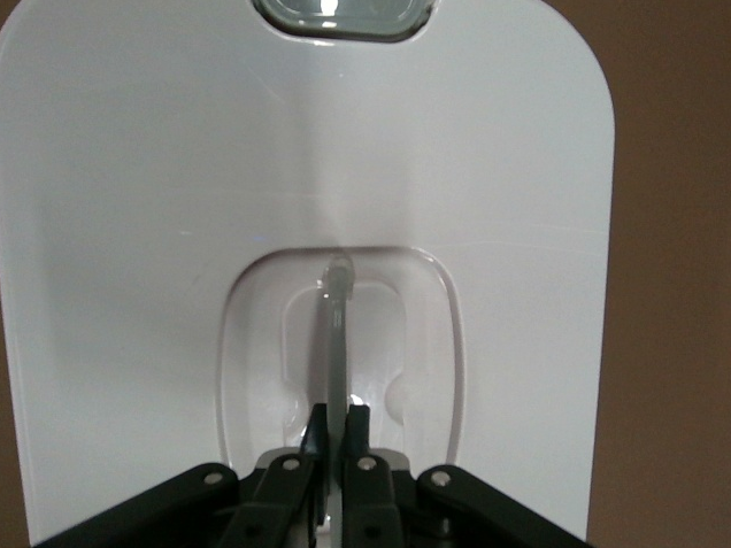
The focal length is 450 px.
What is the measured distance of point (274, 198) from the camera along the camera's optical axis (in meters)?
0.161

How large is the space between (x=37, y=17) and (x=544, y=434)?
25.5cm

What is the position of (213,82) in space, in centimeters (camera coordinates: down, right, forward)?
(-6.8, -5.4, 15.8)

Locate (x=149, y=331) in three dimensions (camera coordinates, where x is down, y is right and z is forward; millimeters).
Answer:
(21, -78, 160)

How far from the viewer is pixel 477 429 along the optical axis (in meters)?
0.189

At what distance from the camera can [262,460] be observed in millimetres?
129

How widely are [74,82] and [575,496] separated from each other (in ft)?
0.899

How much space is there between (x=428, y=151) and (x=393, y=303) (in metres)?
0.060

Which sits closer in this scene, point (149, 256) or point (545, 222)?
point (149, 256)

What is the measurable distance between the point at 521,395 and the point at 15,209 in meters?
0.209

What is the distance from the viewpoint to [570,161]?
0.179 metres

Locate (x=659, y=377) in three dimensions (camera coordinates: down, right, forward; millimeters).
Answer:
(82, 232, 347)

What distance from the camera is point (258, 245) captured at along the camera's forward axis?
0.528 feet

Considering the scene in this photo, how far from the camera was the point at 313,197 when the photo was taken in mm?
163

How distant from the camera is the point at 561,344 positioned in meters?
0.196

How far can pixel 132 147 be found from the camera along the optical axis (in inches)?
6.19

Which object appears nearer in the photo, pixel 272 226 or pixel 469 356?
pixel 272 226

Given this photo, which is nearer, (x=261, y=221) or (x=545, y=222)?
(x=261, y=221)

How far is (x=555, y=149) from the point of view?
0.586 feet

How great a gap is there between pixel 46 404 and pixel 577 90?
239mm

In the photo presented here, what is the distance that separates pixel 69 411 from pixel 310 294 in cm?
10.1
